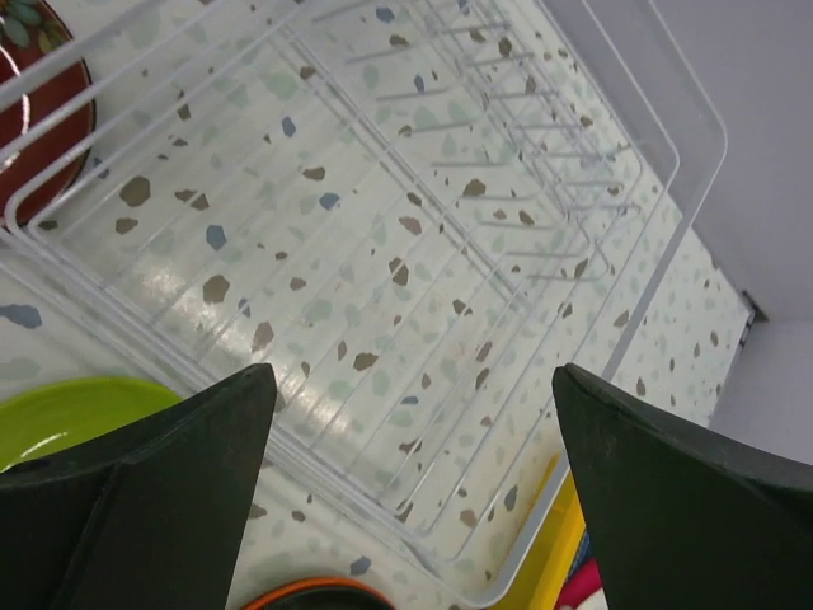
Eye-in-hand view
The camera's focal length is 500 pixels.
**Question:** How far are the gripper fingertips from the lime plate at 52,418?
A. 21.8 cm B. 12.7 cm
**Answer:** A

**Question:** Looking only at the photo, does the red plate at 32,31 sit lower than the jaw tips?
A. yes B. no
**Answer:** B

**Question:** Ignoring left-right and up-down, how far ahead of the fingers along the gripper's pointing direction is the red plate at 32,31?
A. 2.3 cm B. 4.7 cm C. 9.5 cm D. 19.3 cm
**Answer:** D

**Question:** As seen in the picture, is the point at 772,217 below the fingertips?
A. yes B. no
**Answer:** B

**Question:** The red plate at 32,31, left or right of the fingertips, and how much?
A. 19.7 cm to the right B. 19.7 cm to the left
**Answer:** B

